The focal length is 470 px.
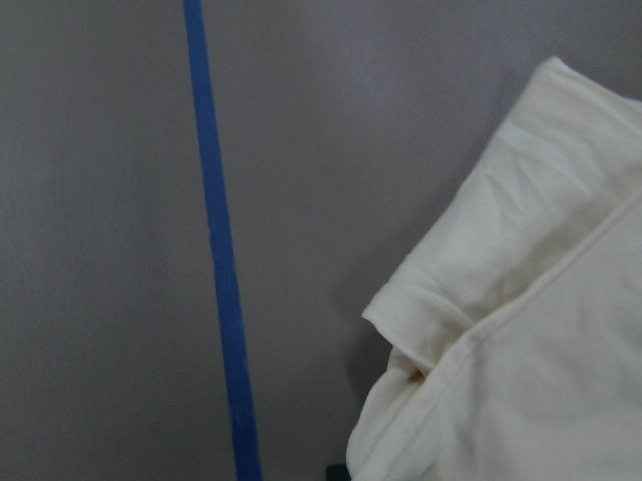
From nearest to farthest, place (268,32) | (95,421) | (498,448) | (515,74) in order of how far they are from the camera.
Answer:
1. (498,448)
2. (95,421)
3. (515,74)
4. (268,32)

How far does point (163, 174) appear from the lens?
0.744 feet

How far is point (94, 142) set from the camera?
23.8 cm

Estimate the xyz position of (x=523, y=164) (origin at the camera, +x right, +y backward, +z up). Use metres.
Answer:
(0.088, -0.205, 0.034)

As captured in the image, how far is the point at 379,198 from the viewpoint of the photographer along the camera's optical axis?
0.682 ft

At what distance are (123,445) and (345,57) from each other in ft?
0.67

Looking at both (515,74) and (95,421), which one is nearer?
(95,421)

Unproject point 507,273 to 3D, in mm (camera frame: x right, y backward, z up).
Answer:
(76, -192, -12)

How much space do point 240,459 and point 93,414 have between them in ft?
0.22

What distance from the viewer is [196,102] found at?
23.7 cm

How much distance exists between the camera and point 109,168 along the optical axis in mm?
231

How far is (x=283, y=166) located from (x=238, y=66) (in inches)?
2.51

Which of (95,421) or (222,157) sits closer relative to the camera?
(95,421)

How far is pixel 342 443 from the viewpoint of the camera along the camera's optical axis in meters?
0.18

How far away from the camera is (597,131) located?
0.20 m

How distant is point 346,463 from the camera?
177 millimetres

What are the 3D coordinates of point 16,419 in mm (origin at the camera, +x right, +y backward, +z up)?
(-131, -200, -76)

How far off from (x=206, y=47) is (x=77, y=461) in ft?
0.68

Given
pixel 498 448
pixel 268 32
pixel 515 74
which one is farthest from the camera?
pixel 268 32

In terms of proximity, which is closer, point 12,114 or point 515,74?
point 515,74

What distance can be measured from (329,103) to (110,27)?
0.14m

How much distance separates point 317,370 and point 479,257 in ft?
0.27

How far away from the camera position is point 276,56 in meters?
0.24
